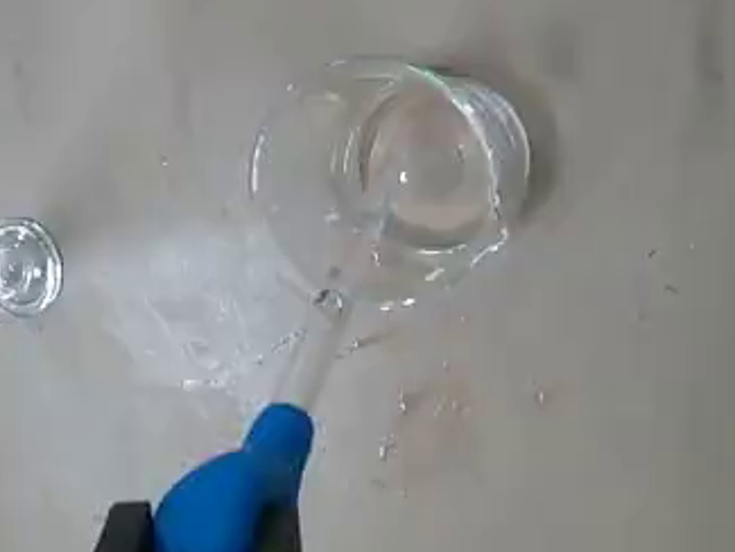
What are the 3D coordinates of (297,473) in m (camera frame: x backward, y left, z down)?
(-0.165, 0.013, 0.037)

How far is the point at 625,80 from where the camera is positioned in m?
0.397

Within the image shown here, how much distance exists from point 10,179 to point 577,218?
32.1 centimetres

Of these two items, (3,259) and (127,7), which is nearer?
(127,7)

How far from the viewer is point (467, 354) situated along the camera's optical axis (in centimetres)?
44.0

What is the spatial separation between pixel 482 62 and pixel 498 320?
0.401 feet

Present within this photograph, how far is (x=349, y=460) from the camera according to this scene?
18.43 inches

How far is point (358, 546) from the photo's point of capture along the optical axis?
0.475m

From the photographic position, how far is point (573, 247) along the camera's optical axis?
41.6 cm

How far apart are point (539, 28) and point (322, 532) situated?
0.924ft

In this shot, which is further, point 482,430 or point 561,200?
point 482,430

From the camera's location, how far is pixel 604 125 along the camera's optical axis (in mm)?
403

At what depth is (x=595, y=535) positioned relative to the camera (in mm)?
438

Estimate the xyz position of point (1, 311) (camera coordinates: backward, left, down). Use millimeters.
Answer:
(-518, 226, 22)

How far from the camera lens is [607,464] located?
0.431 metres

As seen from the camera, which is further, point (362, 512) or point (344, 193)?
point (362, 512)

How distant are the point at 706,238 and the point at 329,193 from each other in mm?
173

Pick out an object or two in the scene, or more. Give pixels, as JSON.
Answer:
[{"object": "beaker", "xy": [392, 175]}]
